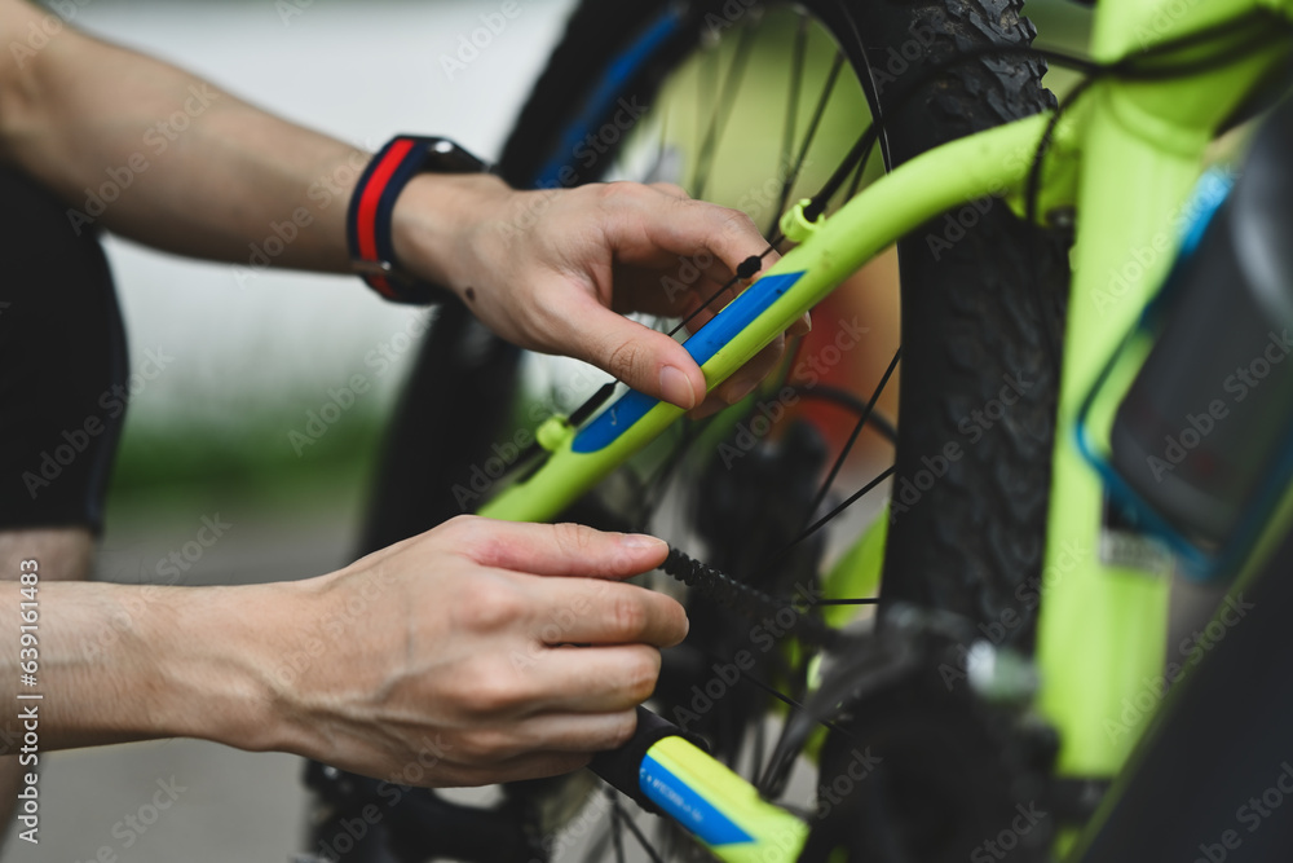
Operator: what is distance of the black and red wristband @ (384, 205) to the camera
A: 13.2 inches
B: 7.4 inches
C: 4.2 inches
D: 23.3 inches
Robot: D
